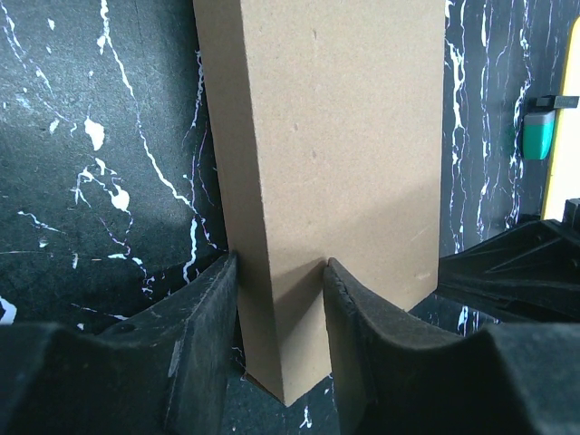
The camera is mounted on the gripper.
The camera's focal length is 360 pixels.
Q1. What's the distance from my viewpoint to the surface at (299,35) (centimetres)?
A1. 11.9

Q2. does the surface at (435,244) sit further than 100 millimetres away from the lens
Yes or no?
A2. yes

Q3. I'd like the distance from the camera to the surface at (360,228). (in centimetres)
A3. 15.8

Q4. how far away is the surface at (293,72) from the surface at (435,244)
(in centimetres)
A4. 14.4

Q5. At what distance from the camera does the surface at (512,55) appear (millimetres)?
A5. 344

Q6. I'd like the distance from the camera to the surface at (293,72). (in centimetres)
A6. 11.9

